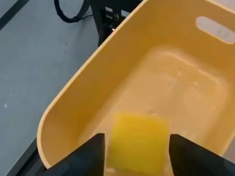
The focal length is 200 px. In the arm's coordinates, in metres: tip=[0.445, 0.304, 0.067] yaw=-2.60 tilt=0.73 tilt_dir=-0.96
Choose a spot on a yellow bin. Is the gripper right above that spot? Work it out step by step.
Yellow bin: at (217, 90)
Spot straight below the gripper: (137, 149)
Offset right in the image ≈ 0.071 m
Offset up in the image ≈ 0.058 m
Image right, in the arm's axes = (cos(yaw), sin(yaw)) = (cos(-2.60), sin(-2.60)) = (-0.857, -0.516)
Image up, in the arm's axes = (-sin(yaw), cos(yaw)) = (0.516, -0.857)
Move = offset right · image right + offset up · image up = 0.071 · (-0.857, -0.516) + 0.058 · (0.516, -0.857) = (-0.031, -0.086) m
Target = tip + move = (0.445, 0.304) + (-0.031, -0.086) = (0.414, 0.218) m
Length of the move = √((-0.031)² + (-0.086)²) = 0.091 m
Lined up (within 0.02 m)? 0.091 ≥ 0.02, so no
